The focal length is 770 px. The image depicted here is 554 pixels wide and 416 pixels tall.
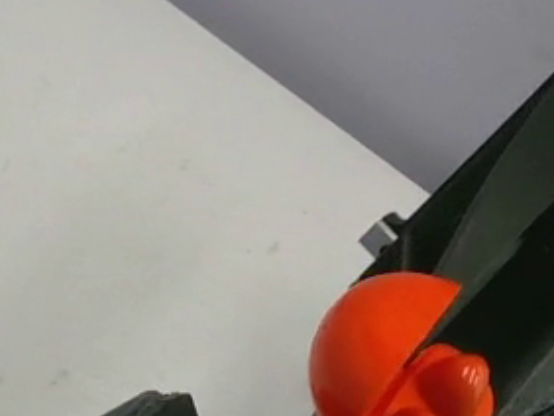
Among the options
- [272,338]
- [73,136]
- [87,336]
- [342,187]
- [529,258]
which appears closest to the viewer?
[529,258]

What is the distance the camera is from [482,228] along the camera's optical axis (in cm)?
18.0

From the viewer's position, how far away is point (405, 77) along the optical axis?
2.495ft

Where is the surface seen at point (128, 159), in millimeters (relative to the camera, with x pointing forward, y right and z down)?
(598, -107, -34)

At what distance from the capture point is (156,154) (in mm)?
616

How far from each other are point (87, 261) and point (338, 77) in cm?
36.2

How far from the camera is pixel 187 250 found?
1.862ft

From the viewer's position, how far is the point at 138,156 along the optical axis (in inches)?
23.83

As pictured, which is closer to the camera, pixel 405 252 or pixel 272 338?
pixel 405 252

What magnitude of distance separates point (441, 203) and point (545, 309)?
0.042 m

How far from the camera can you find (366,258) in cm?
65.6

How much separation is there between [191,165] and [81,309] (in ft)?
0.565

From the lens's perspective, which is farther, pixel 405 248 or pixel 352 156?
pixel 352 156

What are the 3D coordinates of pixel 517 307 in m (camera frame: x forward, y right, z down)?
(0.200, 0.065, 0.026)

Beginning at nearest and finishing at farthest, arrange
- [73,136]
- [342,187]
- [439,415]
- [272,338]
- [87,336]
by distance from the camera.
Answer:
[439,415]
[87,336]
[272,338]
[73,136]
[342,187]

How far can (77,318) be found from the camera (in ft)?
1.597

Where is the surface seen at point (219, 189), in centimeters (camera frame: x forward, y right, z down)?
(62.3, -4.4, -1.3)

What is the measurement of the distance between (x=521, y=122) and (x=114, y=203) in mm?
409

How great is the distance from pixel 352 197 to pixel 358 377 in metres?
0.581

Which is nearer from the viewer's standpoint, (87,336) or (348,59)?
(87,336)

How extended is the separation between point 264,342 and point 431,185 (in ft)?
1.113

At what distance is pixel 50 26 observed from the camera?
2.142 feet

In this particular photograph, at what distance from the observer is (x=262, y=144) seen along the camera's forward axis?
68.9cm
